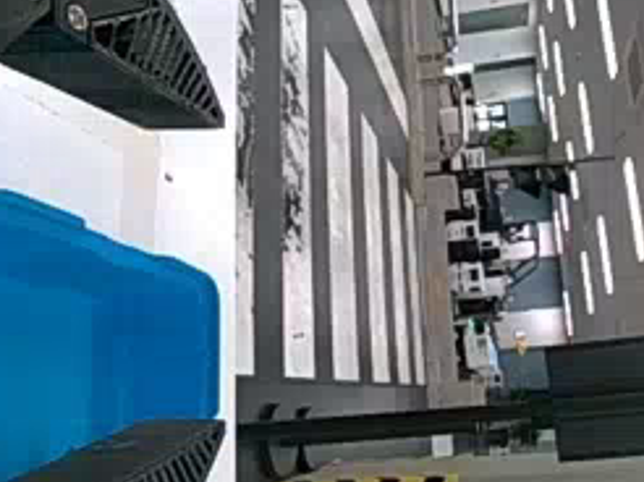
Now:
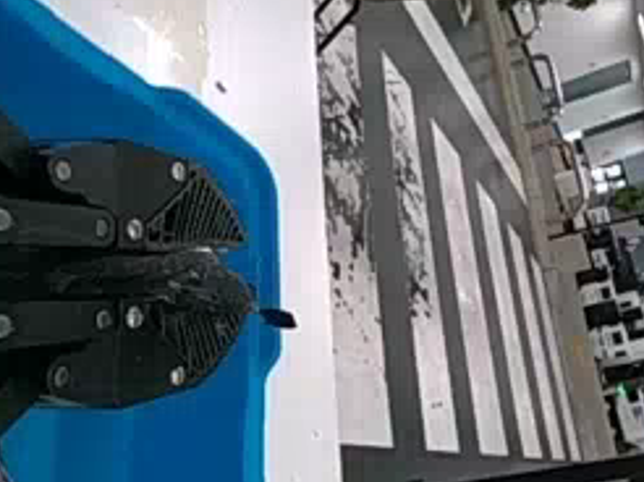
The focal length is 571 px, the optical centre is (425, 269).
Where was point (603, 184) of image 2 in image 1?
[485, 122]
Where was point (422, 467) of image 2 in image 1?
[279, 392]
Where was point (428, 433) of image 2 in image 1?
[287, 361]
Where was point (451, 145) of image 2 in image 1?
[340, 74]
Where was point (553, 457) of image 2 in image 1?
[400, 381]
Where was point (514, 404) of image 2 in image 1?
[370, 334]
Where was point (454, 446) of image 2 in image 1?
[310, 373]
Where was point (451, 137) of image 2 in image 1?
[341, 65]
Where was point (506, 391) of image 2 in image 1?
[365, 321]
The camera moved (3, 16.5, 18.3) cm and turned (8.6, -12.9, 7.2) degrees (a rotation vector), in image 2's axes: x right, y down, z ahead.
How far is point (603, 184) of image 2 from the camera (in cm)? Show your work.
Match in image 1: (485, 122)
Lens distortion: small
Corrected for the turn = (485, 122) rotated by (-8.6, 12.9, -7.2) degrees = (602, 191)
Shift in y = 191 − 184 = 7 px, too small to triangulate
Estimated depth ≈ 781.4 cm
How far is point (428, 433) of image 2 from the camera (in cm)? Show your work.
Match in image 1: (287, 361)
Lens distortion: small
Corrected for the turn = (287, 361) rotated by (-8.6, 12.9, -7.2) degrees = (434, 457)
Shift in y = 457 − 433 = 24 px
Pixels from centre = 457 − 269 = 188 px
Depth = (focal length × move down − pixels from centre × move ahead) / shift = (571 × 16.5 − 188 × 18.3) / 24 = (9421.5 − 3440.4) / 24 = 5981.1 / 24 = 249.2 cm
